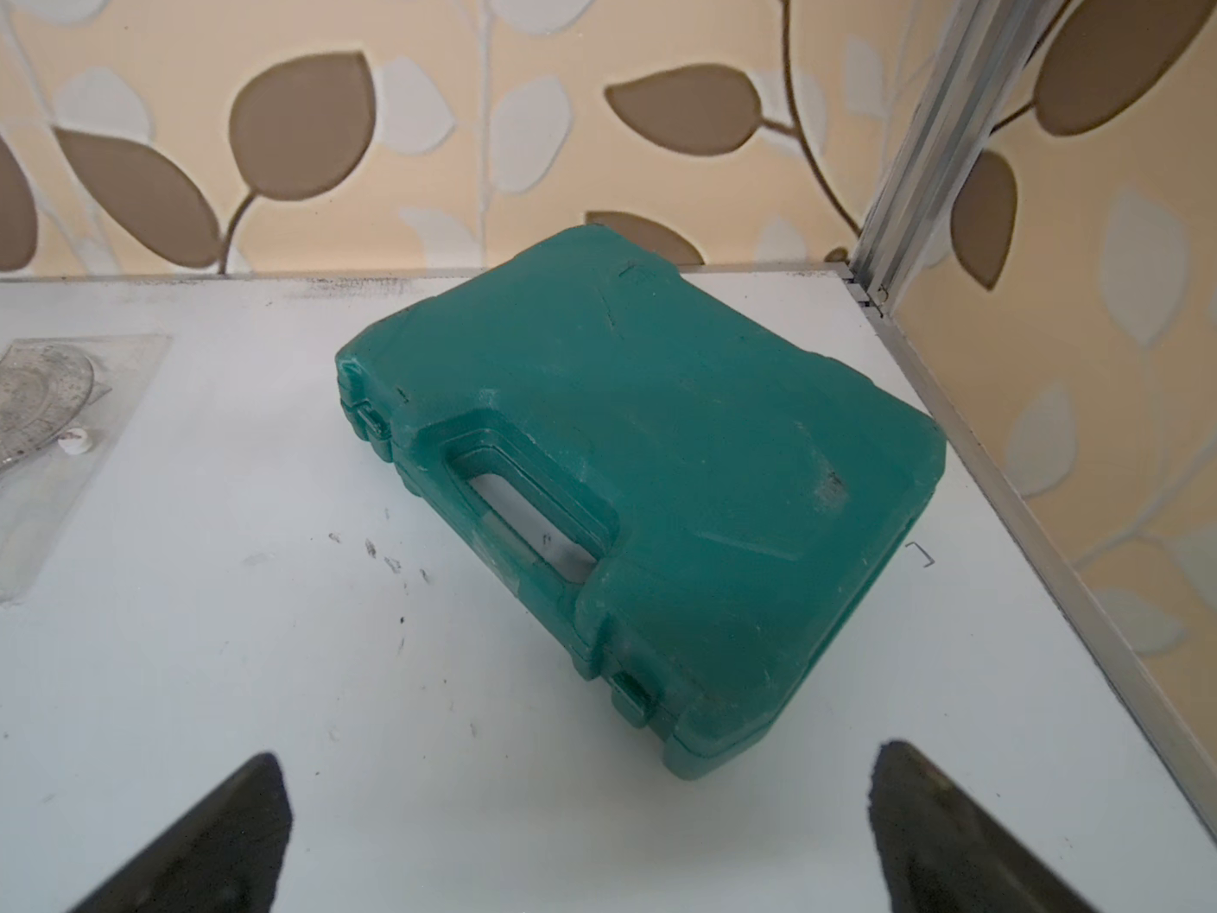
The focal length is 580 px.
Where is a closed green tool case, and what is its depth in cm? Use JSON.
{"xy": [668, 451], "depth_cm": 24.8}
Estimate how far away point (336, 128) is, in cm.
38.8
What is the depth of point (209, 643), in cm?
24.3
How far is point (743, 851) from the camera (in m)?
0.205
